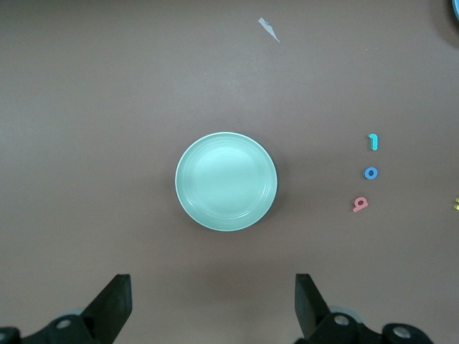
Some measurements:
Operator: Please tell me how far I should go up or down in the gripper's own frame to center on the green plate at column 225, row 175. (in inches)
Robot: The up/down offset of the green plate from the tool axis, in the tool frame, is 1.1in up.
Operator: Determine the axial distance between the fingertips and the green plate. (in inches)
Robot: In the gripper's forward direction, the gap from the tips to the green plate measures 15.7in.
